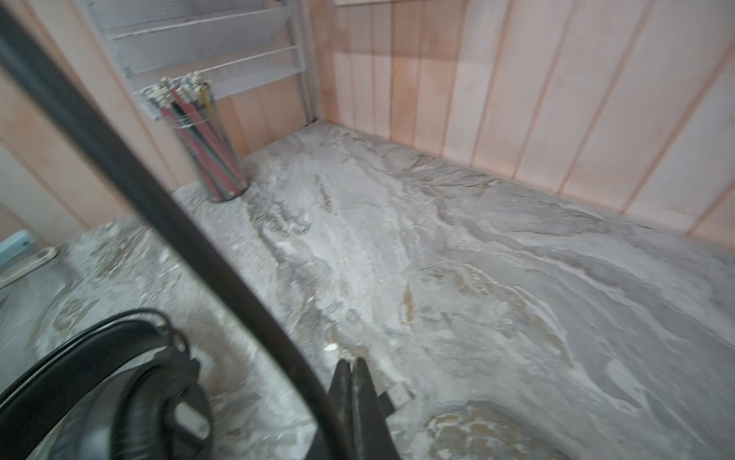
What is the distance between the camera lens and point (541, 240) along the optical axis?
0.327 metres

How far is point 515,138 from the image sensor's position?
0.425 meters

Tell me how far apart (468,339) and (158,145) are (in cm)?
68.3

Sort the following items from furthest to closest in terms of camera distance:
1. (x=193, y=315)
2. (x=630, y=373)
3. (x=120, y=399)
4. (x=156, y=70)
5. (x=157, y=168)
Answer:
(x=157, y=168) → (x=156, y=70) → (x=193, y=315) → (x=630, y=373) → (x=120, y=399)

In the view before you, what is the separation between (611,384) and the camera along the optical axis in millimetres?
213

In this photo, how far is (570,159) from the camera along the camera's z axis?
0.385 meters

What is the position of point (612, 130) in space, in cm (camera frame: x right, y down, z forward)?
(34.8, -11.6, 33.9)

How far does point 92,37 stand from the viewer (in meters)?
0.448

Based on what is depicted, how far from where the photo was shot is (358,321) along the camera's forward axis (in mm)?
280

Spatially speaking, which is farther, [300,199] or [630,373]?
[300,199]

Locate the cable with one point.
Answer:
(167, 222)

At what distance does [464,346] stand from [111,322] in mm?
398

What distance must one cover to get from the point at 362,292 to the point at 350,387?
0.231 metres

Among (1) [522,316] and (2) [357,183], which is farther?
(2) [357,183]

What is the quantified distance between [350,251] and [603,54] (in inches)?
15.30

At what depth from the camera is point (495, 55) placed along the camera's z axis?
394 millimetres

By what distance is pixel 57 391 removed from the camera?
0.796 feet

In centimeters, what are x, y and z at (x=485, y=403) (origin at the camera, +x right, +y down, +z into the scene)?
(11.4, 13.9, 21.4)
